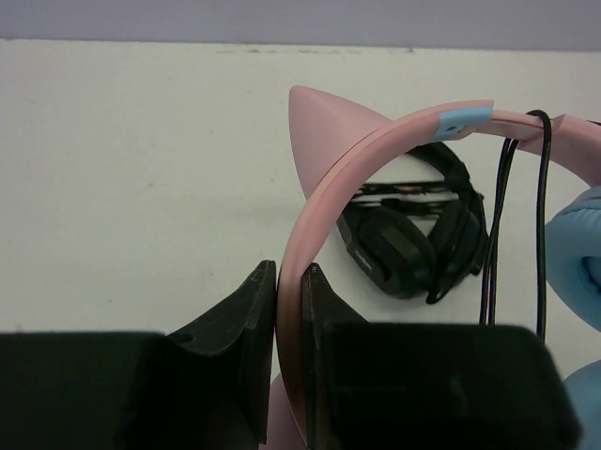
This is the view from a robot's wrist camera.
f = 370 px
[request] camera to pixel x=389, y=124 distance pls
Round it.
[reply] 0.14 meters
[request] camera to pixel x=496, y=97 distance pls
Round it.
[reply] 0.51 meters
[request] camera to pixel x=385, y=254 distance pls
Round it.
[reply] 0.31 meters
